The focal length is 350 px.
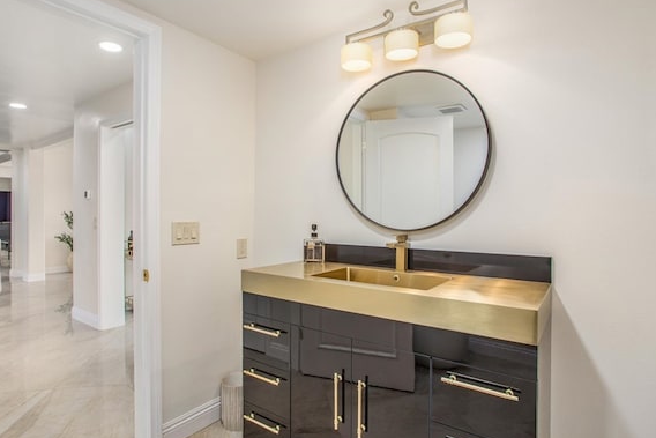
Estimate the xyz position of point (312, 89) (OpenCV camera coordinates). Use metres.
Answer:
(-0.09, -0.77, 2.08)

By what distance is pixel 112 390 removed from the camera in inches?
95.8

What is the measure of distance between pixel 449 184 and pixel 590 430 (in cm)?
108

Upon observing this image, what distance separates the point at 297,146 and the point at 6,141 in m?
6.14

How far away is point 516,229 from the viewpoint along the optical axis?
4.89ft

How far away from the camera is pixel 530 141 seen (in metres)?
1.47

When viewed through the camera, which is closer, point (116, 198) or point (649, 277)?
point (649, 277)

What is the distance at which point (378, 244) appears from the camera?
186cm

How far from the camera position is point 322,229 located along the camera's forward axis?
6.72ft

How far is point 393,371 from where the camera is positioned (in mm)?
1233

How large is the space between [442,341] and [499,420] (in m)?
0.25

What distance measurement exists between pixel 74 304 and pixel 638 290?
16.1 feet

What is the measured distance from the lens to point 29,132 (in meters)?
5.06

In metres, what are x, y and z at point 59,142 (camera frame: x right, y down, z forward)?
(-4.15, -1.18, 5.36)

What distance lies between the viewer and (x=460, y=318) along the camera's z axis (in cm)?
108

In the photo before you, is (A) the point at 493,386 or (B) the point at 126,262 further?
(B) the point at 126,262

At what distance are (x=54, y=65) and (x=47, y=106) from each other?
4.91ft

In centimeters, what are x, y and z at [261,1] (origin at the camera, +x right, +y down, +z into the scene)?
(-32, -103, 166)

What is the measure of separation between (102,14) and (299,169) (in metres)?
1.20

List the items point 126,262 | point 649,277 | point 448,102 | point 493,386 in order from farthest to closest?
point 126,262
point 448,102
point 649,277
point 493,386

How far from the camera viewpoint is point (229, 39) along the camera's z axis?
2038 mm

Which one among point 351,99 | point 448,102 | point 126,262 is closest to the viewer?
point 448,102
